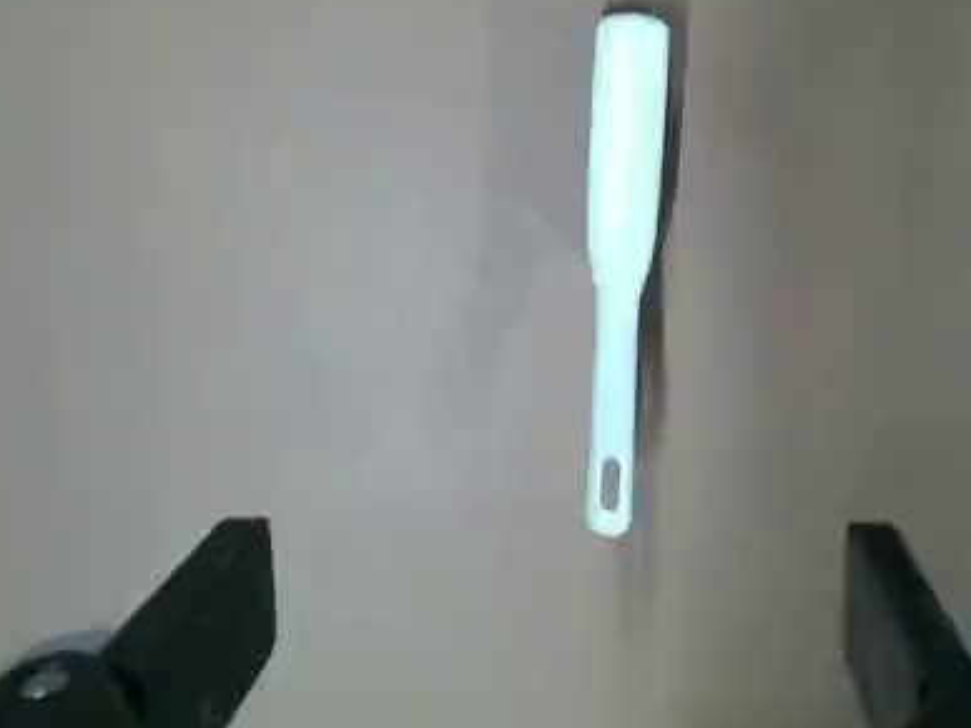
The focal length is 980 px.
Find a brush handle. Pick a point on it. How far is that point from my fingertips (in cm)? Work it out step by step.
Where the fingertips would meet: pixel (565, 538), depth: about 15.6 cm
Brush handle: pixel (608, 490), depth: about 52.4 cm
Forward = object depth - fingertip depth = 52.4 - 15.6 = 36.8 cm
Right of the fingertips: about 0.4 cm
Down from the fingertips: about 9.4 cm
Straight-line distance = sqrt(forward^2 + right^2 + down^2) = sqrt(36.8^2 + 0.4^2 + 9.4^2) = 38.0 cm
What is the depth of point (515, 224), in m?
0.578
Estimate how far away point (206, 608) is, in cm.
11.9
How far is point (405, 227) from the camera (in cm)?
57.9
